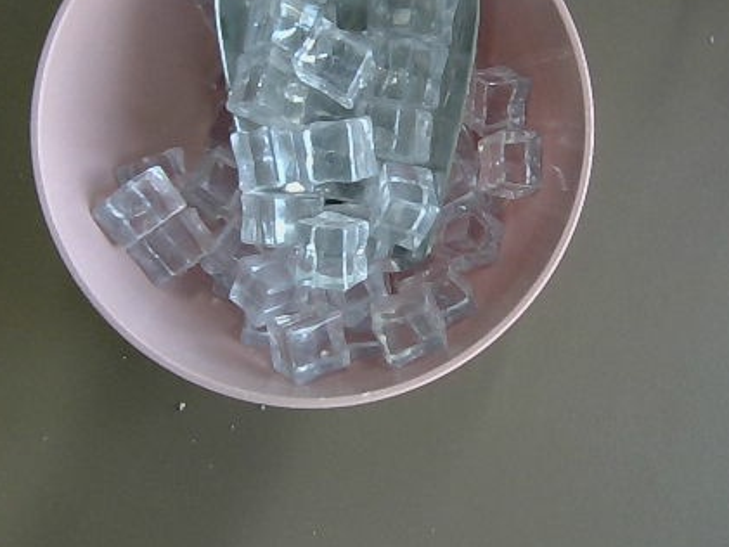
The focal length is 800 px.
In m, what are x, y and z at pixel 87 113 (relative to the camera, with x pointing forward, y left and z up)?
(0.311, 0.105, 0.061)

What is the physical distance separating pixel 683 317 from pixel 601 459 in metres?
0.08

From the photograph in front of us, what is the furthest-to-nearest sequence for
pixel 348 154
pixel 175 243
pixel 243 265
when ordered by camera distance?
1. pixel 175 243
2. pixel 243 265
3. pixel 348 154

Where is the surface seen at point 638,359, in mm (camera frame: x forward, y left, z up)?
(366, -127, -40)

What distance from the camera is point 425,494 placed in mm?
372

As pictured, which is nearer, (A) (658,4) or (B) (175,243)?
(B) (175,243)

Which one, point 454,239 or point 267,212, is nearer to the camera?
point 267,212

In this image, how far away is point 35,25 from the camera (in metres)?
0.39

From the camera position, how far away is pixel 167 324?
30.6 centimetres

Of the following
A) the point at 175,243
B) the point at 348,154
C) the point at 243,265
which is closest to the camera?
the point at 348,154

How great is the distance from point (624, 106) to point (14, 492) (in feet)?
1.10

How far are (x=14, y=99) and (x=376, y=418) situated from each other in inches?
8.94

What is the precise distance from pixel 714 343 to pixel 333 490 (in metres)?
0.19

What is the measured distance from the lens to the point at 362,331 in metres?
0.31

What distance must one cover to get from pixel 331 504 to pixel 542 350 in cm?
12.0

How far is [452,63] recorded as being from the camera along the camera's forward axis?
28.6cm

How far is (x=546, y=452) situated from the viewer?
36.8cm

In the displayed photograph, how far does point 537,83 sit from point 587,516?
19.8cm

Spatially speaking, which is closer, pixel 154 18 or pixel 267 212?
pixel 267 212

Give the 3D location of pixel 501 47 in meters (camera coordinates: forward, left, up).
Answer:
(0.320, -0.056, 0.093)

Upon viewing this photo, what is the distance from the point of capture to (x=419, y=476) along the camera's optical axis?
0.37 m

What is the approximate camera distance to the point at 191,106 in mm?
357

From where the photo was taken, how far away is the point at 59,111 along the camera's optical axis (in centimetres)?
29.7
